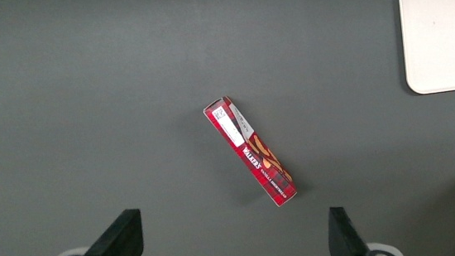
Exercise: find the lateral displacement from the fingertips to the box located at (x=223, y=114).
[a] 0.041 m right
[b] 0.041 m left
=> [b] 0.041 m left
How far must I push the gripper forward so the fingertips line up with the box located at (x=223, y=114)?
[a] 0.801 m
[b] 0.379 m
=> [b] 0.379 m
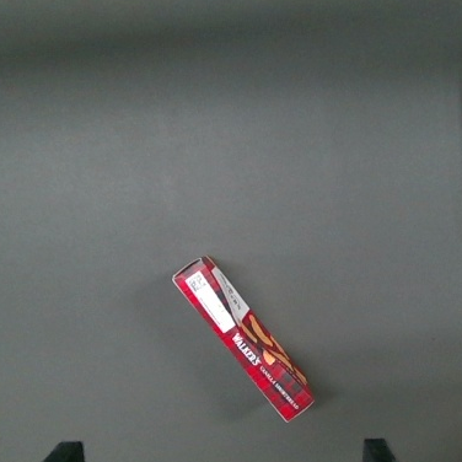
Exercise: find the lateral displacement from the fingertips to the box located at (x=200, y=280).
[a] 0.046 m left
[b] 0.046 m right
=> [a] 0.046 m left
How far must I push the gripper forward so the fingertips line up with the box located at (x=200, y=280)?
[a] 0.370 m
[b] 0.249 m
[c] 0.549 m
=> [a] 0.370 m
